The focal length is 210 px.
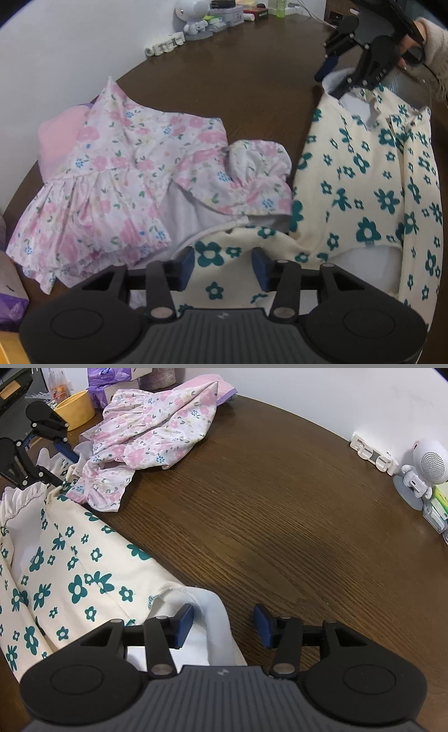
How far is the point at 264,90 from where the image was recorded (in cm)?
28.5

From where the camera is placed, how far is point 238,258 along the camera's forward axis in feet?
0.505

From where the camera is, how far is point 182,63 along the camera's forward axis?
1.173 ft

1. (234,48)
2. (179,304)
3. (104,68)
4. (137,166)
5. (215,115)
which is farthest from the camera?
(234,48)

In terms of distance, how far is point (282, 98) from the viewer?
27.5 cm

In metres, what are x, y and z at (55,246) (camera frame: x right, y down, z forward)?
(-0.166, 0.043, 0.152)

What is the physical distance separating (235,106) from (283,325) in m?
0.277

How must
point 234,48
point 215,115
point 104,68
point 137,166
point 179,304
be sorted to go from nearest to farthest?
point 179,304
point 137,166
point 215,115
point 104,68
point 234,48

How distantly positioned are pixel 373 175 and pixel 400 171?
53mm

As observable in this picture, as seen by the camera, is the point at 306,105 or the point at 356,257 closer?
the point at 356,257

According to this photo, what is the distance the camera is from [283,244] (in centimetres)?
14.7

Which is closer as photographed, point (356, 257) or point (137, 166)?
point (356, 257)

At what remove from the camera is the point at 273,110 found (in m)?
0.262

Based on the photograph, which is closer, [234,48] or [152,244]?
[152,244]

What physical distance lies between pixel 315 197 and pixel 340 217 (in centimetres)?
3.3

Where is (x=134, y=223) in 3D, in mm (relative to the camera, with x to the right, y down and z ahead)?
(-81, 19, 177)

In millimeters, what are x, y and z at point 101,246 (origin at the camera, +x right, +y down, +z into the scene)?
(-111, 39, 162)

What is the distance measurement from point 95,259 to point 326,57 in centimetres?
41.3

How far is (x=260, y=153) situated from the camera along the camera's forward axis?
21.1 centimetres

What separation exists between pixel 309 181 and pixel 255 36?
1.558 feet

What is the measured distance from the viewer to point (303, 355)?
4.0cm

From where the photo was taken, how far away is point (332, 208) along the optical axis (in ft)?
0.593

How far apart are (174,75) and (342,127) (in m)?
0.302
